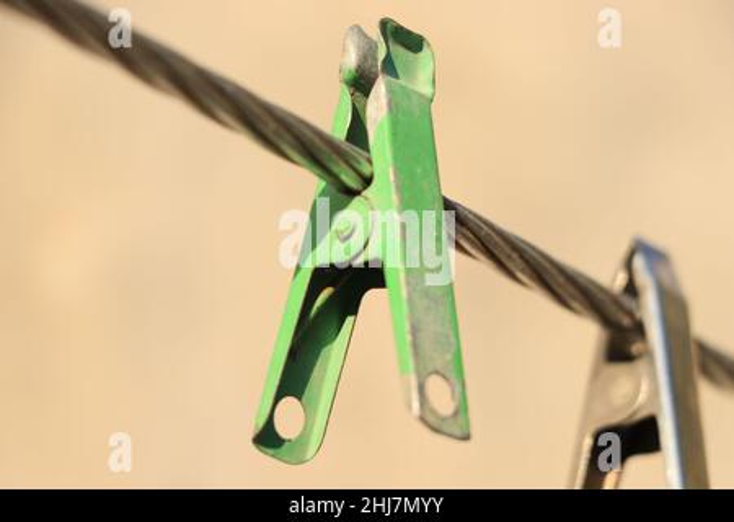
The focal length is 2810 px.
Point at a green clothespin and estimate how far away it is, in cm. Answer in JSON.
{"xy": [374, 252], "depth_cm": 38.2}
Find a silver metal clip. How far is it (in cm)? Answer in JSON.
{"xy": [645, 384], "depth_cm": 38.5}
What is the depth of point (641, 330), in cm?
39.4
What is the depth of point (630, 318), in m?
0.397
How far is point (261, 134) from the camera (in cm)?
37.7
